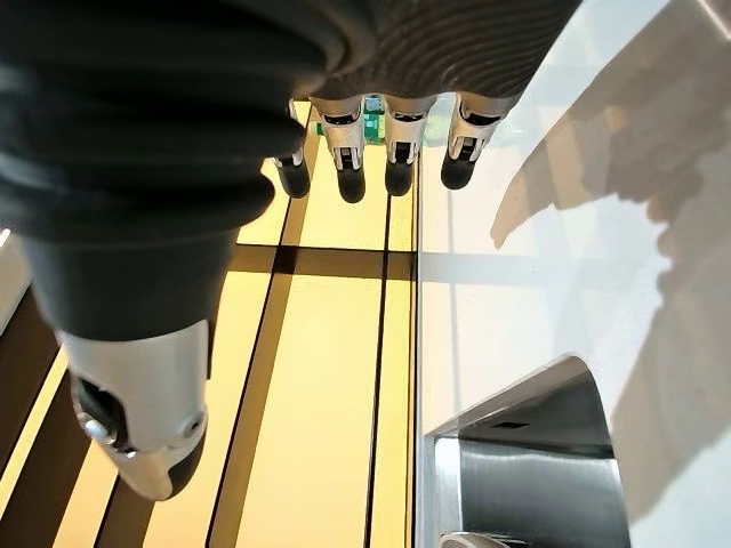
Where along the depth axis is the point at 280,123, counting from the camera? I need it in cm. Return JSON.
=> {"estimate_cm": 5.9}
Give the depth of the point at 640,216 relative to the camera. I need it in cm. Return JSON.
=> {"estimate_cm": 8.4}
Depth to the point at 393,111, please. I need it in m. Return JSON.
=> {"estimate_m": 0.116}
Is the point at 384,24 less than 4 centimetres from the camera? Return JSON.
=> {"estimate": false}
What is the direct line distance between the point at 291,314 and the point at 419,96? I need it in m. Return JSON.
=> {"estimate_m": 0.671}
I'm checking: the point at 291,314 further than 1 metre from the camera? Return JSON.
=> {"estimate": false}
